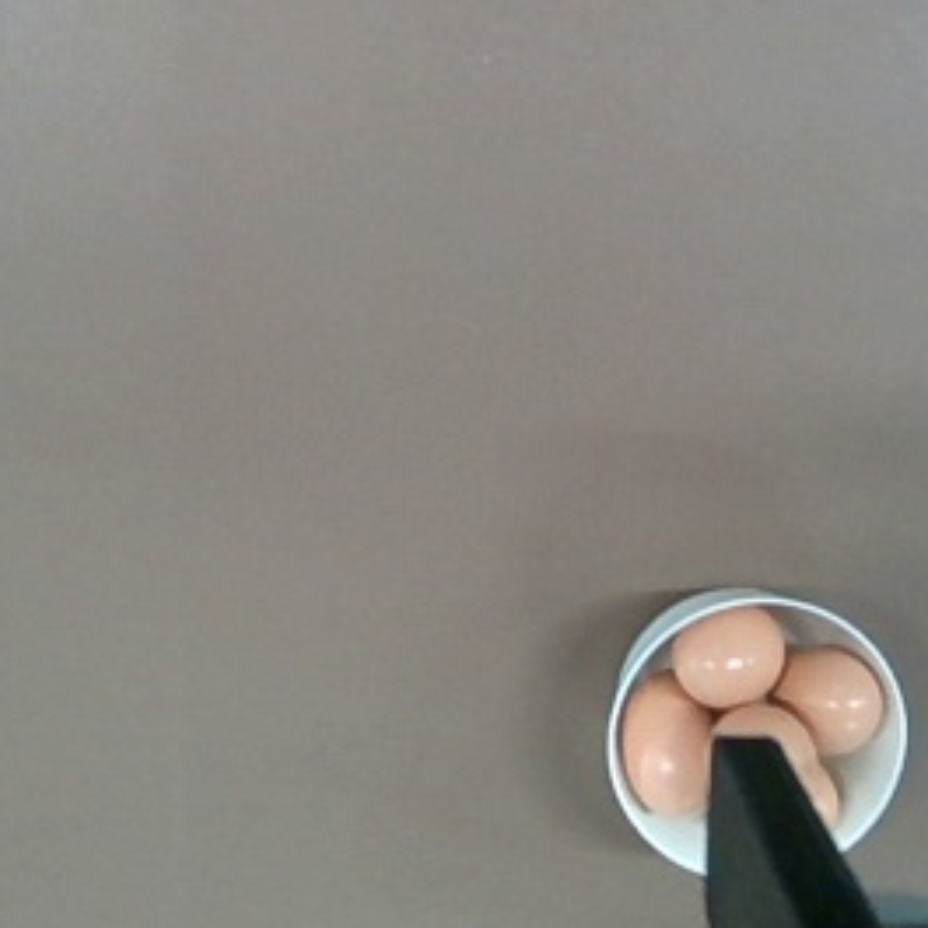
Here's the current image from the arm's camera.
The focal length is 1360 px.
Q: Compared with the spot now at the image centre, does the white bowl at pixel (866, 775) slip out of the picture later or earlier when the camera turns right?
A: later
Q: Should the camera swing left or right to carry the white bowl at pixel (866, 775) away from the centre of the view?
A: left
